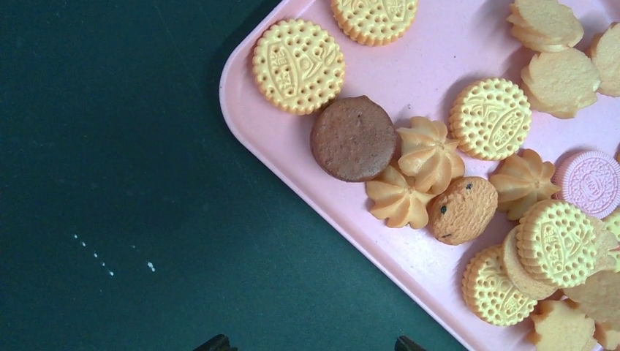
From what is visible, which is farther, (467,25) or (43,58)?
(467,25)

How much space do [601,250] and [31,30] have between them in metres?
0.332

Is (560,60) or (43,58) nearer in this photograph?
(43,58)

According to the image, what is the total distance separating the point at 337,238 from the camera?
0.184 m

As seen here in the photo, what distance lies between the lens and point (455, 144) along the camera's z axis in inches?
6.81

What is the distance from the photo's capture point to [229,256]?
0.177 metres

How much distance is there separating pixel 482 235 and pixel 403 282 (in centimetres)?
5.8

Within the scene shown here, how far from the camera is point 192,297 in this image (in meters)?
0.176

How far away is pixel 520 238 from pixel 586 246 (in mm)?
38

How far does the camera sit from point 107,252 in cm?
16.8

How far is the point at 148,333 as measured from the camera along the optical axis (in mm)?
174

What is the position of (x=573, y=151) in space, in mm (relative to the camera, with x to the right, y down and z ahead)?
(166, -17, 200)

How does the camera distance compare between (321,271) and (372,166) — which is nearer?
(372,166)

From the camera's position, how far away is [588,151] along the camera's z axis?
201 mm

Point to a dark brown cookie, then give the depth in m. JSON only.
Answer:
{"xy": [354, 138], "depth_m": 0.161}

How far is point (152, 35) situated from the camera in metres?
0.164

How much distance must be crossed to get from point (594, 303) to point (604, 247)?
0.033 meters

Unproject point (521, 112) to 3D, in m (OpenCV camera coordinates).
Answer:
(0.120, -0.037, 0.180)
